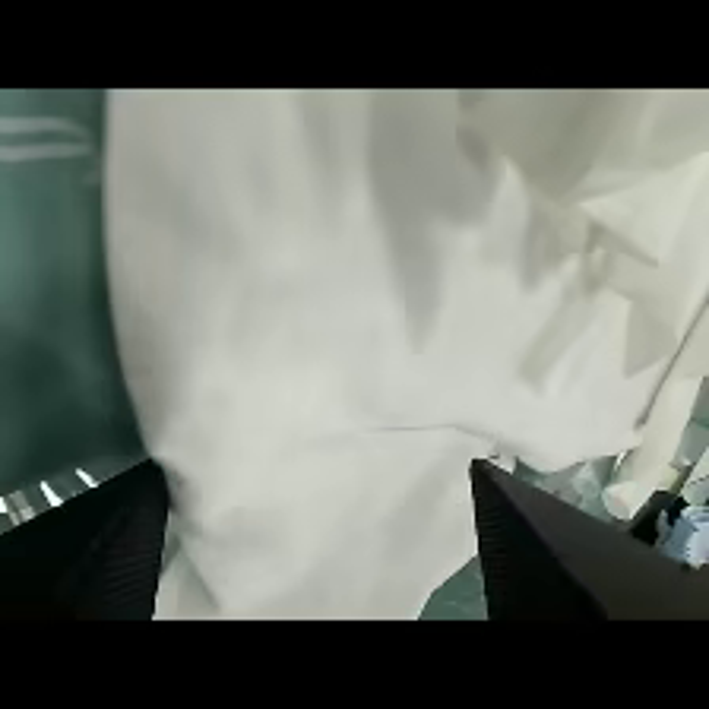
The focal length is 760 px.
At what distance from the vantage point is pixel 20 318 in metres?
0.132

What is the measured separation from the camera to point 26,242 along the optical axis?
12.7 centimetres

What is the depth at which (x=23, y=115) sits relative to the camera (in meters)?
0.117

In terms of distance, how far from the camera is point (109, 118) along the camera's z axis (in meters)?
0.125

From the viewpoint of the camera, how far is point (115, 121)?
0.412 ft

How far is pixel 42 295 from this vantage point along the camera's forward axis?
133 millimetres
